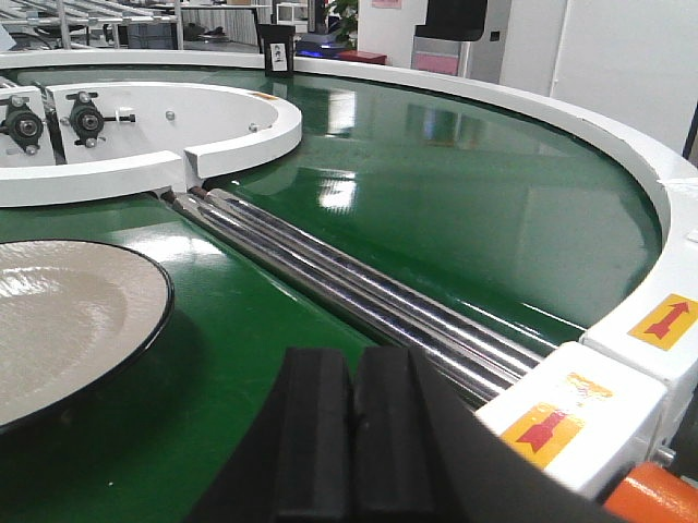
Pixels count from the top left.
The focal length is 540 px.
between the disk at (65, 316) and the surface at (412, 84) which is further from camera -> The surface at (412, 84), I'd say.
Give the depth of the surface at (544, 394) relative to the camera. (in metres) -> Roughly 0.300 m.
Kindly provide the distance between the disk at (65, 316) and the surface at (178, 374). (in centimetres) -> approx 8.5 cm
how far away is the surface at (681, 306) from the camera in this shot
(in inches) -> It's 15.1 in away.
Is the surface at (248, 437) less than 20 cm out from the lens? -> yep
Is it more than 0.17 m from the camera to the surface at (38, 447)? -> yep
